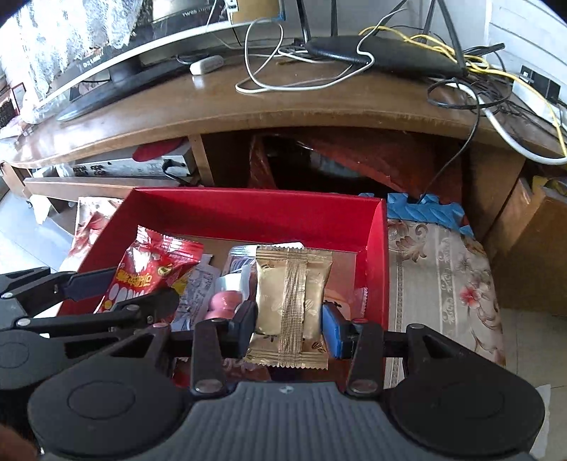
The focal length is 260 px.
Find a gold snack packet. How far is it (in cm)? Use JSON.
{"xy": [292, 276], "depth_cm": 14.6}
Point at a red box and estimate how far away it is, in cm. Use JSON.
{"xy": [327, 221], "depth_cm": 25.1}
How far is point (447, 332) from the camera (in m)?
0.202
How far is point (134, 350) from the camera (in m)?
0.071
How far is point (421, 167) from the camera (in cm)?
32.5
